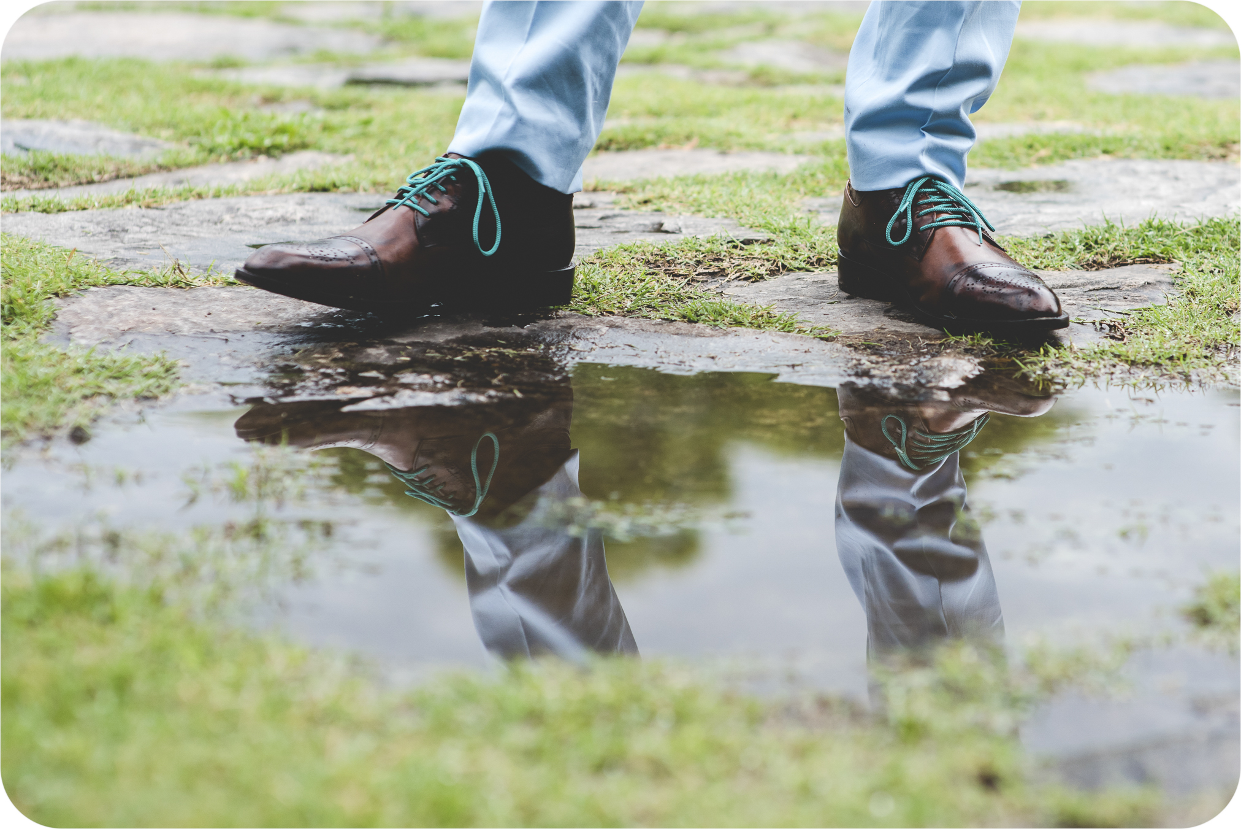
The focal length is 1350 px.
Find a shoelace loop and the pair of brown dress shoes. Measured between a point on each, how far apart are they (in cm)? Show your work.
Shoelace loop: at (437, 183), depth ≈ 113.5 cm
Pair of brown dress shoes: at (535, 240), depth ≈ 114.7 cm
Offset across the image ≈ 9.4 cm
Depth offset = 114.7 - 113.5 = 1.2 cm
Distance = sqrt(offset across the image^2 + depth offset^2) = sqrt(9.4^2 + 1.2^2) = 9.5 cm
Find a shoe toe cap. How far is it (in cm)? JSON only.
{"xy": [305, 258], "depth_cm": 105.2}
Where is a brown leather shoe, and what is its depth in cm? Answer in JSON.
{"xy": [438, 248], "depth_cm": 112.0}
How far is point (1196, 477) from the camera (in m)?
0.869
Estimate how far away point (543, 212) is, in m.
1.148
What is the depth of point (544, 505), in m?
0.840
